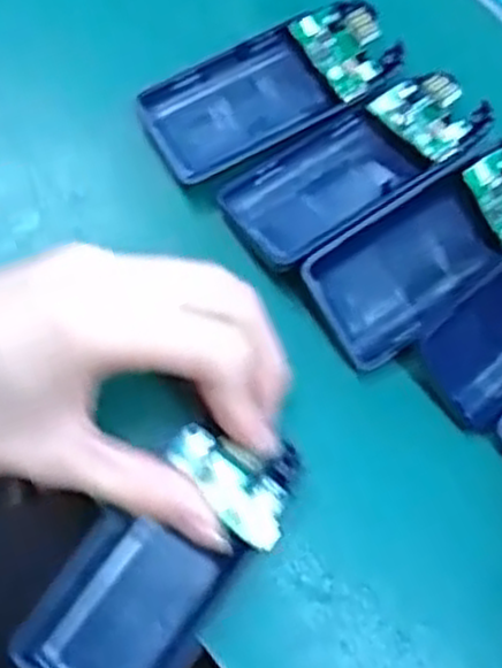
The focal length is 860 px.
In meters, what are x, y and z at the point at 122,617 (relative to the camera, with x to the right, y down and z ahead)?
(-0.041, 0.089, 0.281)

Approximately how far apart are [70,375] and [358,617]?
12.7 cm

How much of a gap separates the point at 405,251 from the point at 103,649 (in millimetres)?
168

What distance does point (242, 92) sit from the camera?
338 mm

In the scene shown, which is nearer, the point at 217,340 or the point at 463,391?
the point at 217,340

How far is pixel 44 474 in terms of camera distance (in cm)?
26.0

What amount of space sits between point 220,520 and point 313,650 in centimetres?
5.3

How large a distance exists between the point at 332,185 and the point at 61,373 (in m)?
0.137

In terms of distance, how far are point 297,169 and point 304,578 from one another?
0.482ft

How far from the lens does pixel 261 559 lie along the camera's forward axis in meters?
0.289

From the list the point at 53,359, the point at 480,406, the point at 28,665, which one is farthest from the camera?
the point at 480,406

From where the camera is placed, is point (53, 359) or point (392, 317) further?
point (392, 317)

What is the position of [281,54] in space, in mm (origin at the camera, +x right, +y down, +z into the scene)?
(12, -112, 336)

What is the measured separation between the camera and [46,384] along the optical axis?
245 millimetres

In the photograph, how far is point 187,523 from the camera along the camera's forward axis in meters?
0.272

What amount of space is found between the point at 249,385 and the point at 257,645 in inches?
3.38

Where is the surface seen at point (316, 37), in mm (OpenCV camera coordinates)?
(25, -117, 329)

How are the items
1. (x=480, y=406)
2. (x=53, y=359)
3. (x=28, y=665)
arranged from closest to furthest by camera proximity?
(x=53, y=359) < (x=28, y=665) < (x=480, y=406)

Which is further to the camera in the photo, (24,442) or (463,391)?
(463,391)

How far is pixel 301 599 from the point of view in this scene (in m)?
0.290

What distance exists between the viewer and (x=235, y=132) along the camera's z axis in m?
0.330

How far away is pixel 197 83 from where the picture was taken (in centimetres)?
32.8

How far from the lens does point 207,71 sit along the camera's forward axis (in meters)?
0.329
